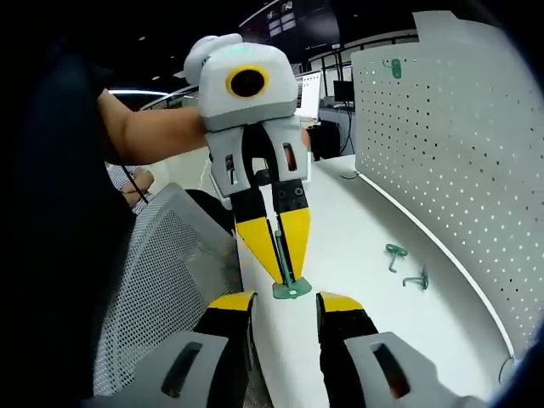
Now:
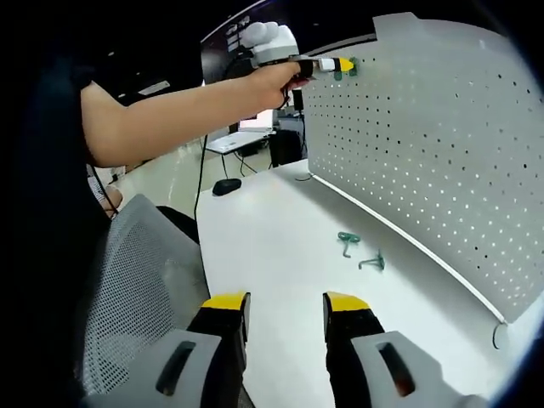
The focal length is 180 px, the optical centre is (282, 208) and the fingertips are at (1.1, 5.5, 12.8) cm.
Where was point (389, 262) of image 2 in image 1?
[432, 282]
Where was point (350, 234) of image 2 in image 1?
[398, 247]
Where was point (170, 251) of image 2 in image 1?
[203, 244]
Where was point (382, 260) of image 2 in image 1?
[426, 279]
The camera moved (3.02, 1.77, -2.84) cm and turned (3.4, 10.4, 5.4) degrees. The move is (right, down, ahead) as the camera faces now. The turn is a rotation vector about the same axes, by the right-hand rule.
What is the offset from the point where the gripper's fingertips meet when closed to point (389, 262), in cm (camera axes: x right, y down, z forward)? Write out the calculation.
Match in image 1: (432, 282)
Lens distortion: too large to triangulate
Depth: about 26.5 cm
Right of the camera: about 18.8 cm
Down from the camera: about 9.5 cm
From the fingertips = (right, down, depth) - fingertips = (18.8, 9.5, 26.5) - (1.1, 5.5, 12.8) = (17.7, 4.0, 13.7) cm
If I closed now, would that point be between the fingertips? no
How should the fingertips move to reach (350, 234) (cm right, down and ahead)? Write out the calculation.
Match in image 1: (398, 247)
Lens distortion: too large to triangulate
Depth: about 31.4 cm
Right of the camera: about 12.6 cm
Down from the camera: about 4.7 cm
From the fingertips = (right, down, depth) - fingertips = (12.6, 4.7, 31.4) - (1.1, 5.5, 12.8) = (11.5, -0.8, 18.6) cm
If I closed now, would that point be between the fingertips? no
